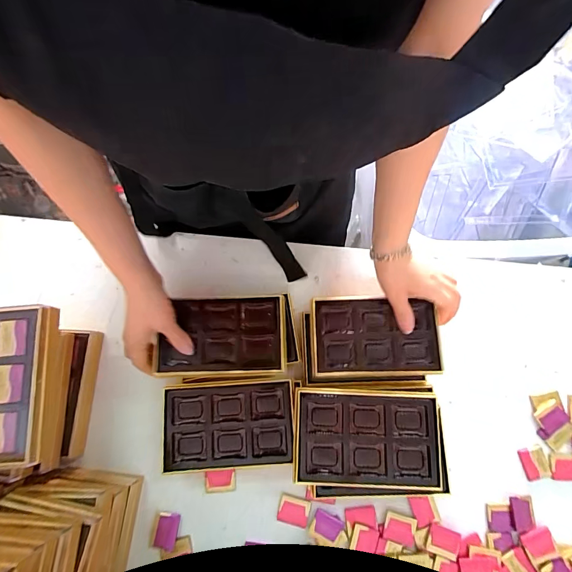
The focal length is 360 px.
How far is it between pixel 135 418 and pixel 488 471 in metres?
0.49

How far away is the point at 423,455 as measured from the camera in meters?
0.41

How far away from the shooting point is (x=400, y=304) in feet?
1.50

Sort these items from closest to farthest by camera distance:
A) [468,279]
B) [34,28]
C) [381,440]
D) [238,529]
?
1. [34,28]
2. [381,440]
3. [238,529]
4. [468,279]

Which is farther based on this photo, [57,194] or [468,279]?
[468,279]

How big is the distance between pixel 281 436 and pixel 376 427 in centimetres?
11.8

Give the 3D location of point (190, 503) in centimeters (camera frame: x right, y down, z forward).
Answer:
(-12.7, 29.1, 47.9)

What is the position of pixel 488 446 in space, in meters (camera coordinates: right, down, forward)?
(0.280, 0.223, 0.496)

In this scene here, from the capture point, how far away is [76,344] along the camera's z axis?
49.4cm

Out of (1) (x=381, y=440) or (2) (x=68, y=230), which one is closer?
(1) (x=381, y=440)

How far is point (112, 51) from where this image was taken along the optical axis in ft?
0.49

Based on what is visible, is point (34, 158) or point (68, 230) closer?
point (34, 158)

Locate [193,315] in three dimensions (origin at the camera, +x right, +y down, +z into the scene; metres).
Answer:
(-0.123, 0.039, 0.473)

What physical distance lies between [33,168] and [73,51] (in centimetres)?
24.2

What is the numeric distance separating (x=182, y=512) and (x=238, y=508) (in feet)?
0.25

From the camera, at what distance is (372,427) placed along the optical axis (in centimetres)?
41.8

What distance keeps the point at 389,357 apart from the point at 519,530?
281mm

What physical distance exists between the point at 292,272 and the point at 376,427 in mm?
240

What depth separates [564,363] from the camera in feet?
1.71

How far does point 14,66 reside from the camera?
0.16m

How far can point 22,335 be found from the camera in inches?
15.45

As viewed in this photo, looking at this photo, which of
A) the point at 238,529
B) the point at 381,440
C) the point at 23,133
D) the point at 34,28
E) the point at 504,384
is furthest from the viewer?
the point at 504,384

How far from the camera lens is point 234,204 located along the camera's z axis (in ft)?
1.29
